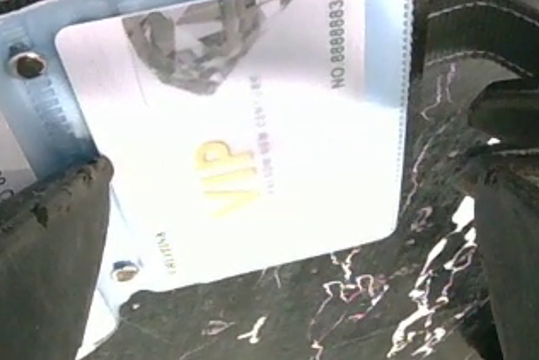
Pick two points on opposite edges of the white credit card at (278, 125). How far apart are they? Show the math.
Actual span ~ 5.7 cm
Edges: (112, 159), (378, 105)
Span in pixels = sqrt((378 - 112)**2 + (159 - 105)**2) = 271 px
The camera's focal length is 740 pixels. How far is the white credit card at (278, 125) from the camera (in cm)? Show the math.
Distance from the camera = focal length * actual span / span in pixels = 740 * 5.7 / 271 = 15.6 cm
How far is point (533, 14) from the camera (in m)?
0.169
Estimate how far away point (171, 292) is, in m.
0.201
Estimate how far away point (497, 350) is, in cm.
36.1
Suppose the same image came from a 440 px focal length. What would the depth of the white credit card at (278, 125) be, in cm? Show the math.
Distance from the camera = focal length * actual span / span in pixels = 440 * 5.7 / 271 = 9.3 cm
